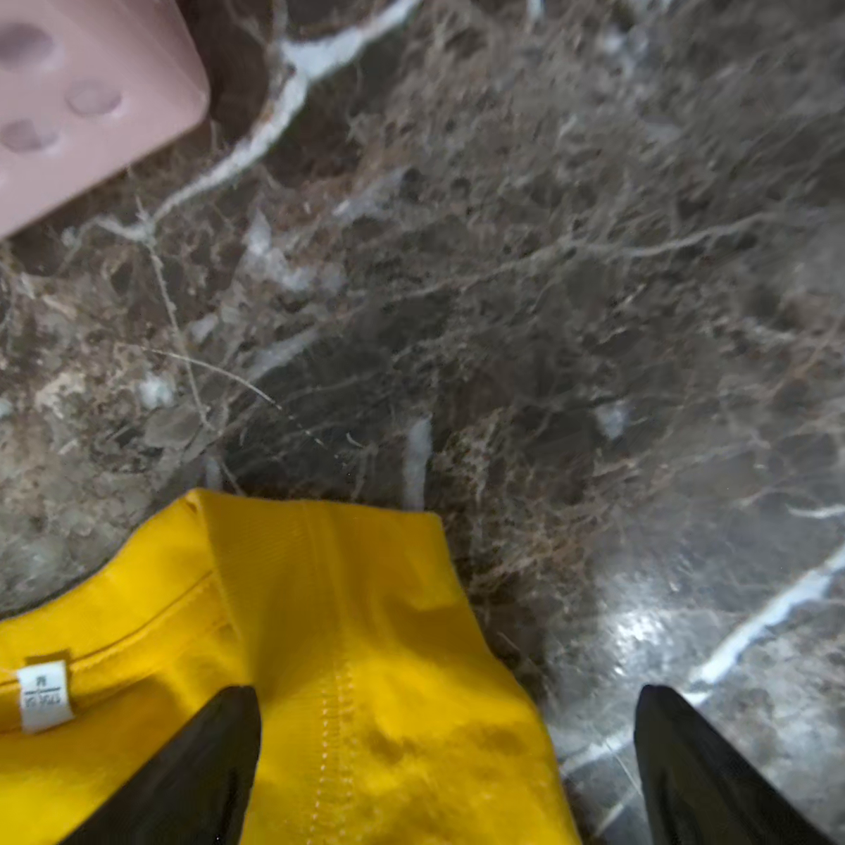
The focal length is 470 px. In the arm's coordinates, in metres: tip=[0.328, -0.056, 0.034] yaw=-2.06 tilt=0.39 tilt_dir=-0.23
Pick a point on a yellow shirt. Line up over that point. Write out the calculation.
Yellow shirt: at (406, 741)
Going straight down, the gripper lands at: (445, 687)
Error right in the picture ≈ -0.008 m
Error up in the picture ≈ -0.011 m
Picture right, in the arm's axes = (cos(yaw), sin(yaw)) = (cos(-2.06), sin(-2.06)) = (-0.470, -0.883)
Picture up, in the arm's axes = (-sin(yaw), cos(yaw)) = (0.883, -0.470)
Move = error right · picture right + error up · picture up = -0.008 · (-0.470, -0.883) + (-0.011) · (0.883, -0.470) = (-0.006, 0.012) m
New position = tip + move = (0.328, -0.056) + (-0.006, 0.012) = (0.322, -0.044) m
Distance to move = √((-0.006)² + 0.012²) = 0.013 m
Lined up already (within 0.02 m)? 0.013 < 0.02, so yes
